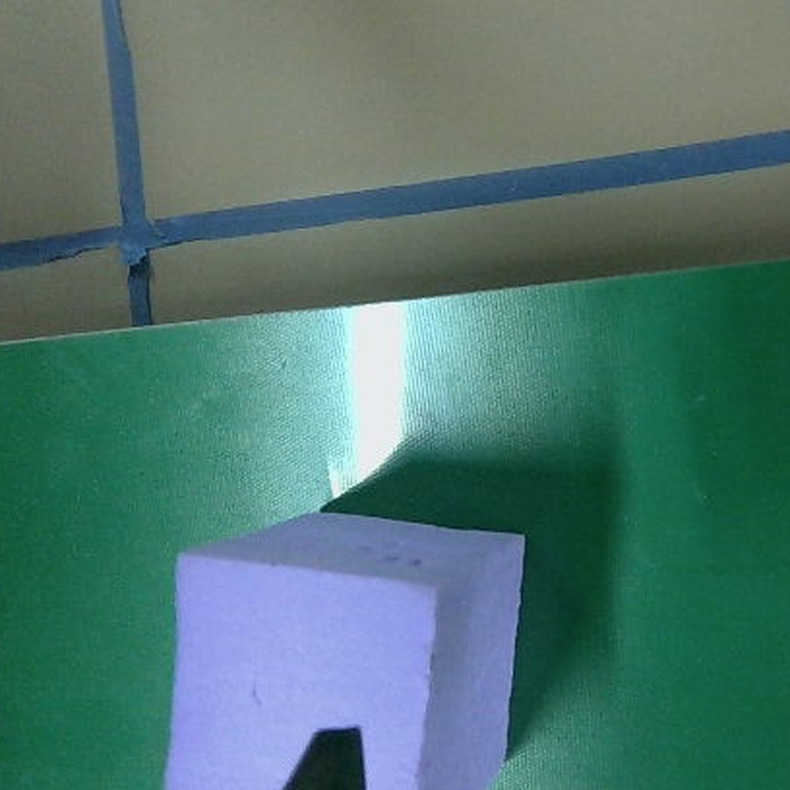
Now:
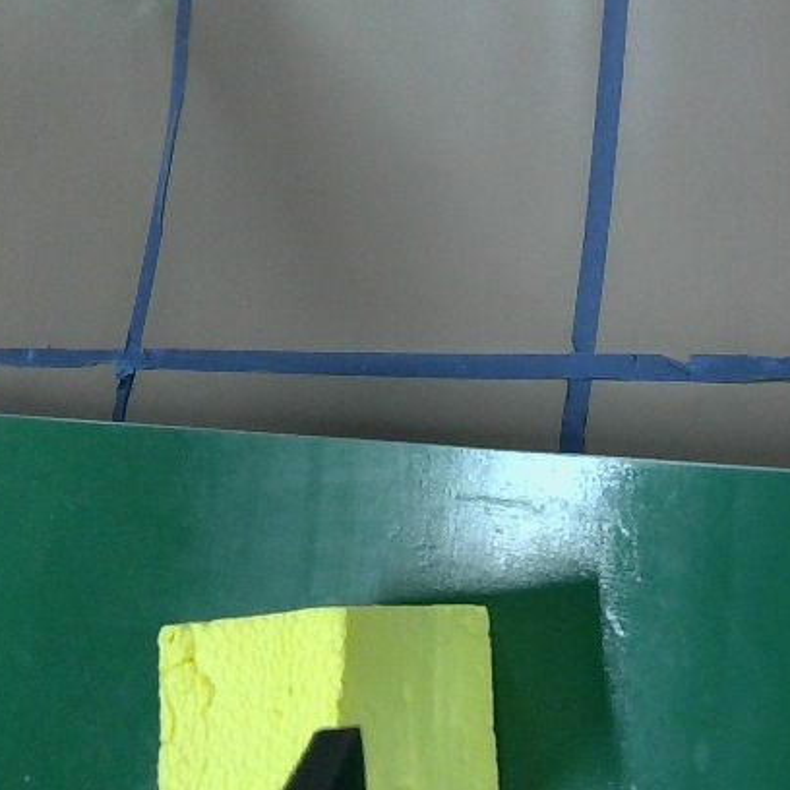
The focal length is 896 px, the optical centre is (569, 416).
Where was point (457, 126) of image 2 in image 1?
out of view
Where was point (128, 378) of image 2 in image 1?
[142, 263]
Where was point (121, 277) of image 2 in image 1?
[81, 127]
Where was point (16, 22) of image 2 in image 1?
out of view
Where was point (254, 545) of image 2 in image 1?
[541, 434]
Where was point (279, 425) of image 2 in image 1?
[403, 283]
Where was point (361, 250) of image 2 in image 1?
[468, 34]
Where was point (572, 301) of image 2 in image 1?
out of view
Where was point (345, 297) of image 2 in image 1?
[459, 101]
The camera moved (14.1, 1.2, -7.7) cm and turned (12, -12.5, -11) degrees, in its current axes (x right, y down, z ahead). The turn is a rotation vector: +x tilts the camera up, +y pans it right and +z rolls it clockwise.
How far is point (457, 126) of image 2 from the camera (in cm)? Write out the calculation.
Same point in image 1: out of view, so can't triangulate
Estimated depth ≈ 37.3 cm
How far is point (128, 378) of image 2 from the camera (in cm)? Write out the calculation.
Same point in image 1: (142, 263)
Lens distortion: small
With the camera's turn undone = (142, 263) rotated by (-12, 12.5, 11) degrees = (384, 402)
Parallax in x = 384 - 128 = 256 px
Pixels from centre = 384 - 569 = -185 px
Depth = (focal length · move right - pixels from centre · move ahead) / parallax = (896 · 14.1 - (-185) · (-7.7)) / 256 = (12633.6 - 1424.5) / 256 = 11209.1 / 256 = 43.8 cm
